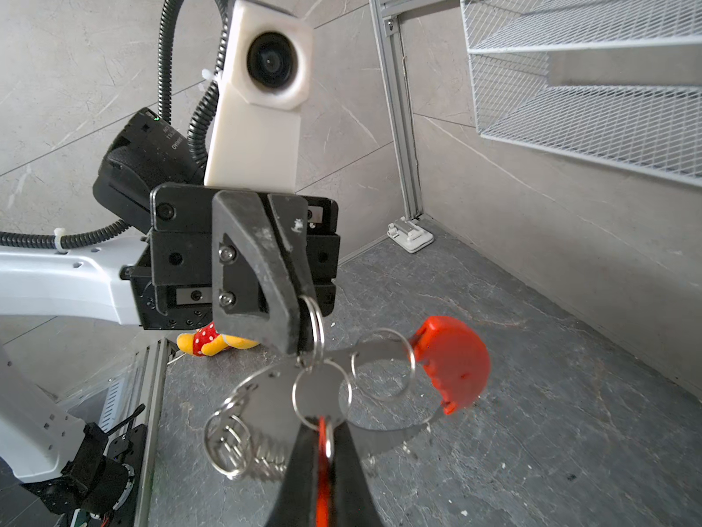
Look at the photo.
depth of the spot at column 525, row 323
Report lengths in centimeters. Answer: 48.9 cm
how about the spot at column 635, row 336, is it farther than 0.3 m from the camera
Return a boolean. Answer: true
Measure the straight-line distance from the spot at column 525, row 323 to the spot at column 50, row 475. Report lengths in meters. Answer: 0.695 m
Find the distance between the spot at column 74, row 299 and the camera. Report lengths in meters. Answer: 0.220 m
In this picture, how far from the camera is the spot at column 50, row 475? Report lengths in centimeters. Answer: 34.5 cm
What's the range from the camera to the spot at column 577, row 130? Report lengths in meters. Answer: 0.290 m
